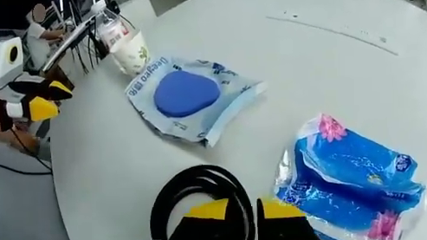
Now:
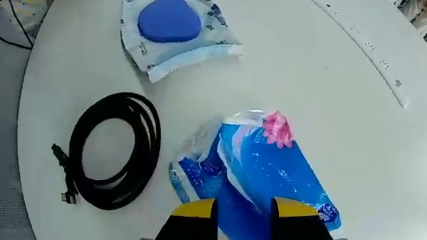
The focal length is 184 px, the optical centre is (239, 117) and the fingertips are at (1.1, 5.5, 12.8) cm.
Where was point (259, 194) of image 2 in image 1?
[352, 177]
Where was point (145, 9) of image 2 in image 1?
[155, 94]
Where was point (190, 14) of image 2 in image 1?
[200, 79]
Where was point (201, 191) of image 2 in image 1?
[304, 206]
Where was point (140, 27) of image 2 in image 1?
[162, 110]
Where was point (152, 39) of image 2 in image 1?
[181, 115]
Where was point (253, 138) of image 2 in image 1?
[317, 143]
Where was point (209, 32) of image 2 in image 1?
[227, 86]
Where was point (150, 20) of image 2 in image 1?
[167, 100]
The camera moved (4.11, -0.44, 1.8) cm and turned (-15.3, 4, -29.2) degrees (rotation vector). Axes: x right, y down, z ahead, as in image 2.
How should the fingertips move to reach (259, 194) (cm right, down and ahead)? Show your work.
Match in image 1: (352, 177)
Lens distortion: too large to triangulate
Depth by eye ≈ 12.2 cm
Right of the camera ≈ 1.4 cm
Down from the camera ≈ 5.5 cm
Offset = (right, down, depth) - fingertips = (1.4, 5.5, 12.2) - (1.1, 5.5, 12.8) = (0.3, 0.0, -0.6) cm
Between the fingers? yes
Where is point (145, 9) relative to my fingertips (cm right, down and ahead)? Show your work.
Match in image 1: (155, 94)
Lens distortion: too large to triangulate
Depth by eye ≈ 19.9 cm
Right of the camera ≈ -13.2 cm
Down from the camera ≈ -15.2 cm
Offset = (right, down, depth) - fingertips = (-13.2, -15.2, 19.9) - (1.1, 5.5, 12.8) = (-14.3, -20.7, 7.1) cm
Between the fingers? no
